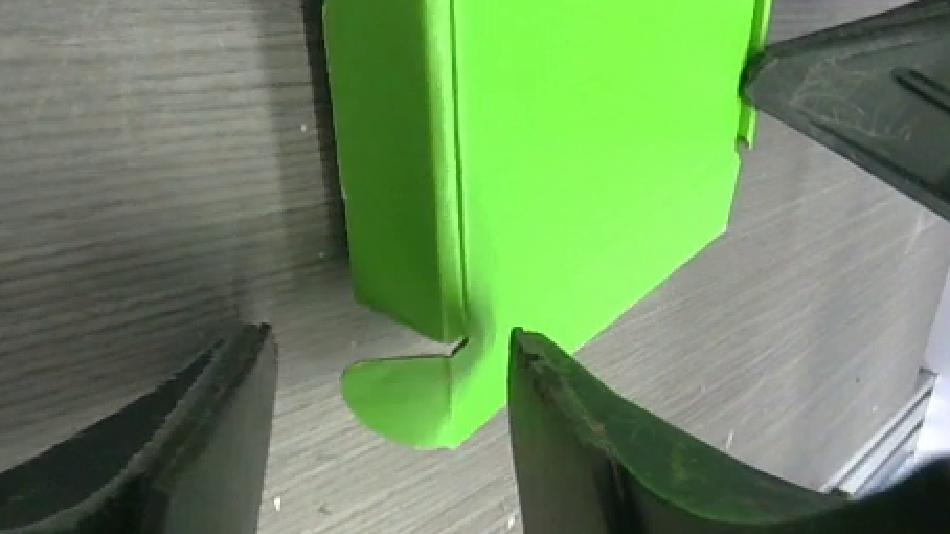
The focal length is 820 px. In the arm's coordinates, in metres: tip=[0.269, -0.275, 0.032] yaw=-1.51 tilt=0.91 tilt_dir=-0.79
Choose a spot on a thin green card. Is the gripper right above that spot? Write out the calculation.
Thin green card: at (545, 15)
Where the gripper would land: (317, 313)
Error right in the picture ≈ 0.028 m
Error up in the picture ≈ 0.057 m
Picture right, in the arm's axes = (cos(yaw), sin(yaw)) = (cos(-1.51), sin(-1.51)) = (0.061, -0.998)
Picture up, in the arm's axes = (-sin(yaw), cos(yaw)) = (0.998, 0.061)
Move = error right * picture right + error up * picture up = 0.028 * (0.061, -0.998) + 0.057 * (0.998, 0.061) = (0.059, -0.024) m
Goal = tip + move = (0.269, -0.275) + (0.059, -0.024) = (0.328, -0.299) m
Length of the move = sqrt(0.059^2 + (-0.024)^2) = 0.064 m
Lined up (within 0.02 m)? 0.064 >= 0.02, so no
